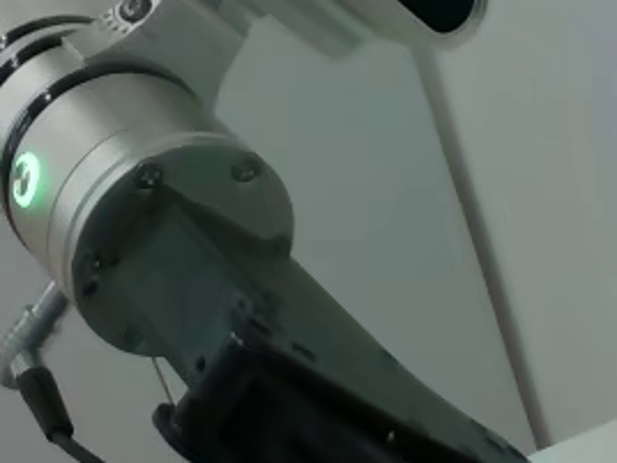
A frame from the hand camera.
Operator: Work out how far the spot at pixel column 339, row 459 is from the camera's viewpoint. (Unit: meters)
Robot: About 0.307 m.
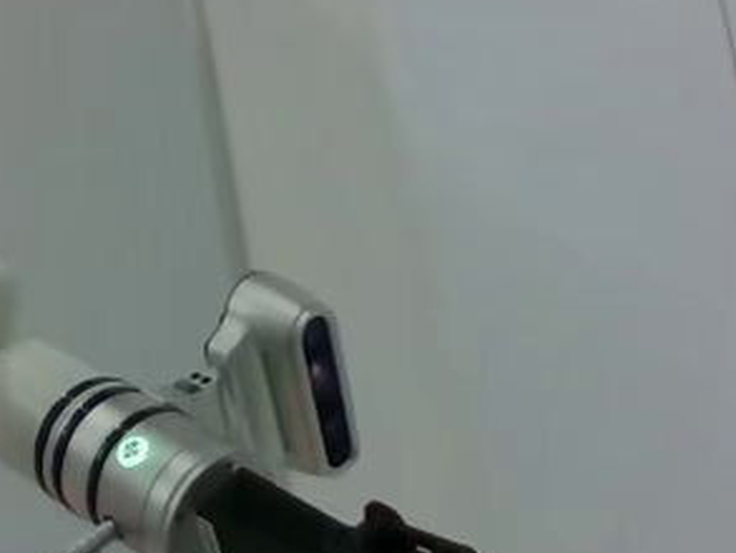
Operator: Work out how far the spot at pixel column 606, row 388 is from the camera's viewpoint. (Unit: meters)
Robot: About 0.942 m.
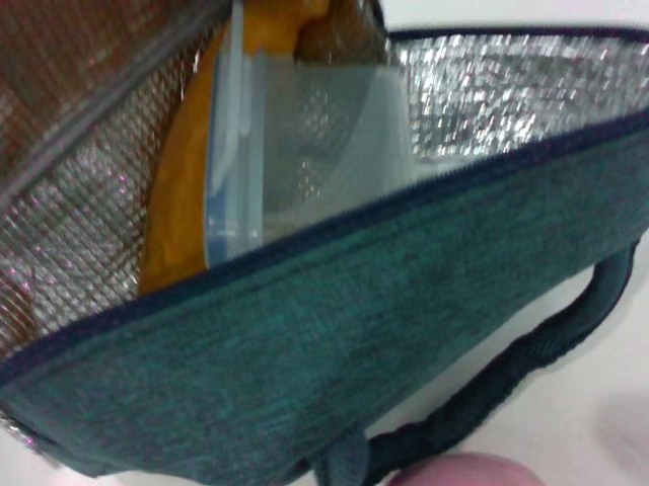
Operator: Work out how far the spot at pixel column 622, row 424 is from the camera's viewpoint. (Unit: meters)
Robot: About 0.264 m.
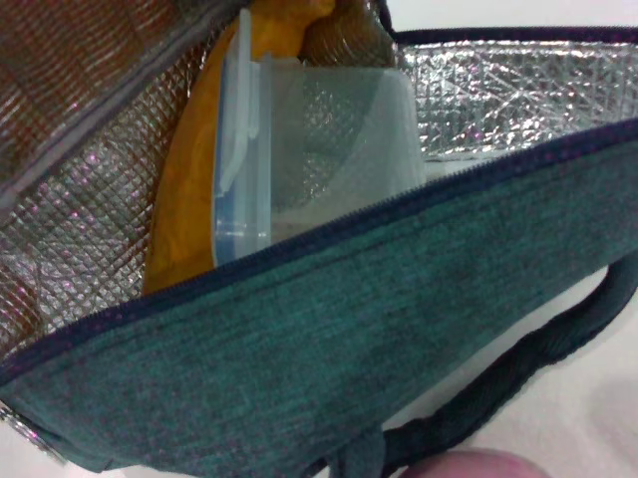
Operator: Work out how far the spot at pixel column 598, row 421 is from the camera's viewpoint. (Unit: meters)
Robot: About 0.261 m.
